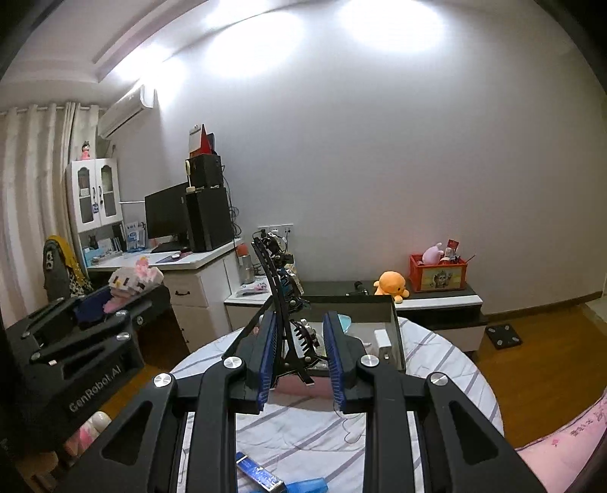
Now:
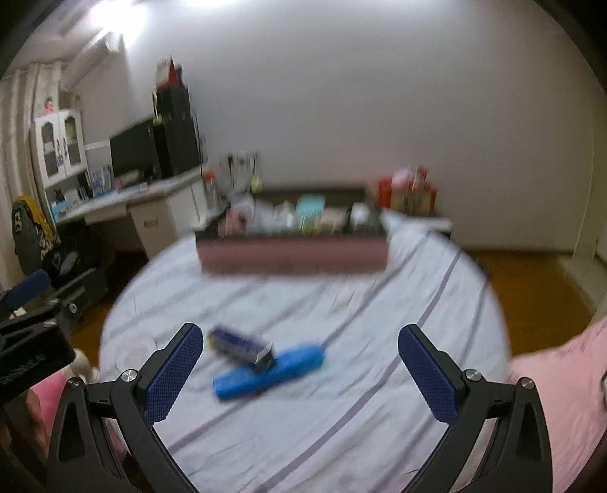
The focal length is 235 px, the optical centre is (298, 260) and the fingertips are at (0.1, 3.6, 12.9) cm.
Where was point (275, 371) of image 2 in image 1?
out of view
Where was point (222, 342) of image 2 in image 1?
[242, 468]
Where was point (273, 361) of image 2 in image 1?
[284, 490]
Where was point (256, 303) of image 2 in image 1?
[275, 432]
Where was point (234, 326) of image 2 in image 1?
[254, 451]
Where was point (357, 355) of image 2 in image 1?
[357, 489]
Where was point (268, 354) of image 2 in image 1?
[279, 486]
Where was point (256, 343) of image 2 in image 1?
[270, 477]
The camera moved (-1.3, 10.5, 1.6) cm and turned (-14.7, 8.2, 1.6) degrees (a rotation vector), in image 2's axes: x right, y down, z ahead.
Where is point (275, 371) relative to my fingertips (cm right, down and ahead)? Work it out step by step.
Match in image 1: out of view, so can't triangulate
Depth ≈ 17.6 cm
Right of the camera ≈ -1.9 cm
Down from the camera ≈ 9.1 cm
Offset = (right, down, depth) - fingertips = (-1.9, 9.1, 17.6) - (0.1, 3.6, 12.9) = (-2.0, 5.5, 4.7) cm
If I closed now, would that point be between the fingertips? no
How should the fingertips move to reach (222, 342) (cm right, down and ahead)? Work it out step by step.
Match in image 1: (242, 468)
Lens distortion: too large to triangulate
Depth ≈ 20.1 cm
Right of the camera ≈ -7.1 cm
Down from the camera ≈ 7.7 cm
Offset = (right, down, depth) - fingertips = (-7.1, 7.7, 20.1) - (0.1, 3.6, 12.9) = (-7.2, 4.1, 7.2) cm
If I closed now, would that point be between the fingertips? no
